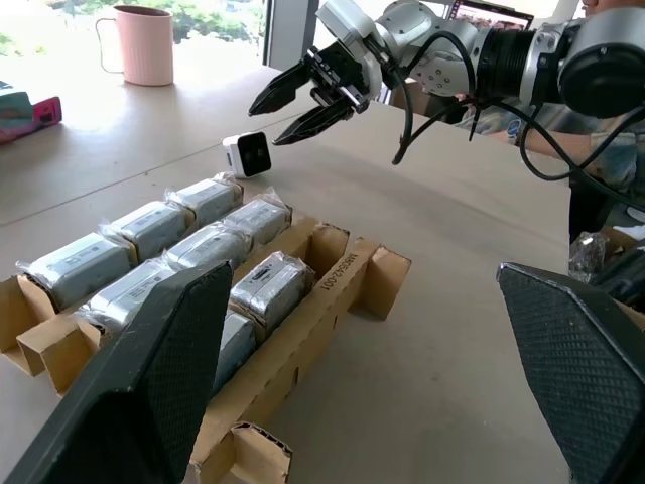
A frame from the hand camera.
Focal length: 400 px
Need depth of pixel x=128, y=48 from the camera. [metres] I'd say 0.53 metres.
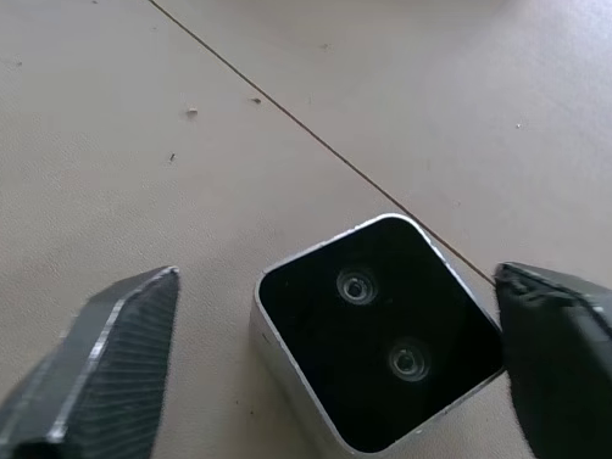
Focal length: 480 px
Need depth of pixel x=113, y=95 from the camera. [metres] I'd say 0.14 metres.
